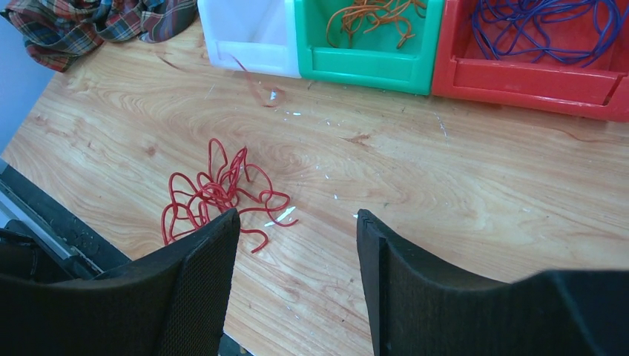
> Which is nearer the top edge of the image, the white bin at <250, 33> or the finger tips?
The white bin at <250, 33>.
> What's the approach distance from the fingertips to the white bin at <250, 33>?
Approx. 297 millimeters.
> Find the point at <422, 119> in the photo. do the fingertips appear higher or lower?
Lower.
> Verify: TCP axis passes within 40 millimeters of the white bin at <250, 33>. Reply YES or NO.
NO.
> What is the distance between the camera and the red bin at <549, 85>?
Approx. 205 millimeters.
